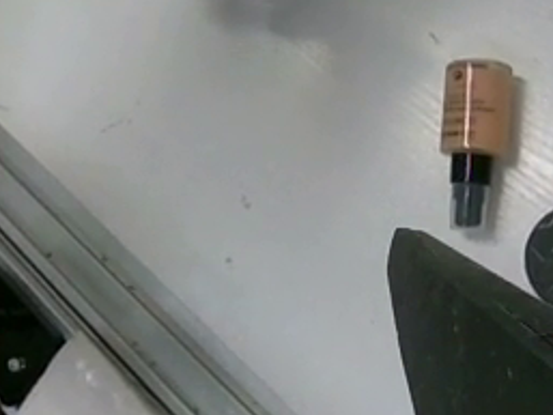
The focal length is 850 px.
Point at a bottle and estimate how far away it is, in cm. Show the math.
Pixel: (476, 106)
Edges: (477, 61), (477, 224)
Span in the image = 224 - 61 = 163 px
True span ~ 9.1 cm
Distance from the camera = focal length * true span / span in the image = 850 * 9.1 / 163 = 47.5 cm
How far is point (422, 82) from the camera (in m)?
0.52
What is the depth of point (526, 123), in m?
0.48
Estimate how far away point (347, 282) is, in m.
0.52
